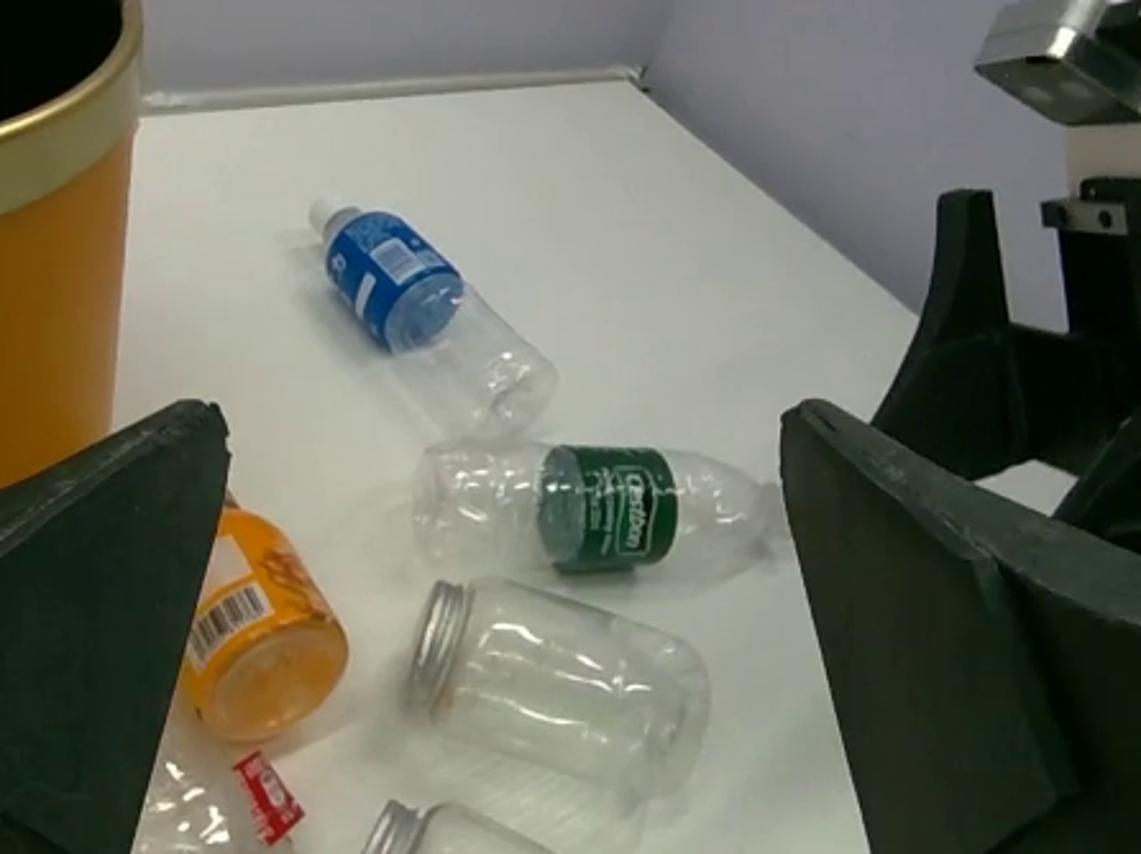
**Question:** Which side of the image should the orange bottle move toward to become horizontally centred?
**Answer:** right

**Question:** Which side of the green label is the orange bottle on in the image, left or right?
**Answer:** left

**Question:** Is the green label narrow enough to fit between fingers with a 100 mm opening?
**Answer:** Yes

